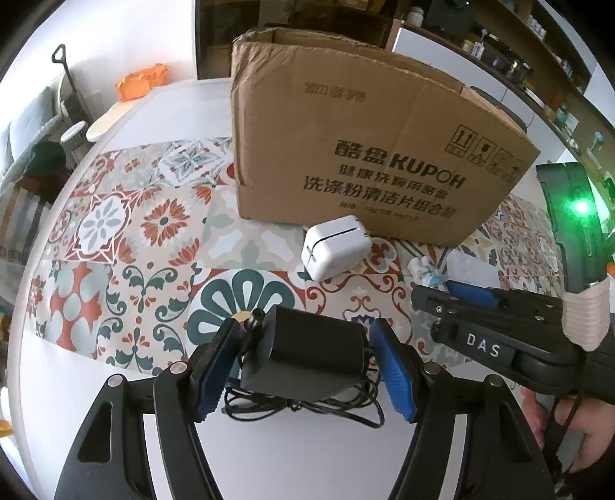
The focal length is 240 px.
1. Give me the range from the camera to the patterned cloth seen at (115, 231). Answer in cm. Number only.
18.6
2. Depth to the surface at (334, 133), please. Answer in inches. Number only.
4.9
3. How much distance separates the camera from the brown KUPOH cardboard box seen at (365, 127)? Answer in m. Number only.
0.119
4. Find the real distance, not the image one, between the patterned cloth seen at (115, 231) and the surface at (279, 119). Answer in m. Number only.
0.200
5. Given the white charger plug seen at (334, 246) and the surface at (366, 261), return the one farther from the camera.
surface at (366, 261)
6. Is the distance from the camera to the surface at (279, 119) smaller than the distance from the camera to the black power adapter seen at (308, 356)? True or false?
False.
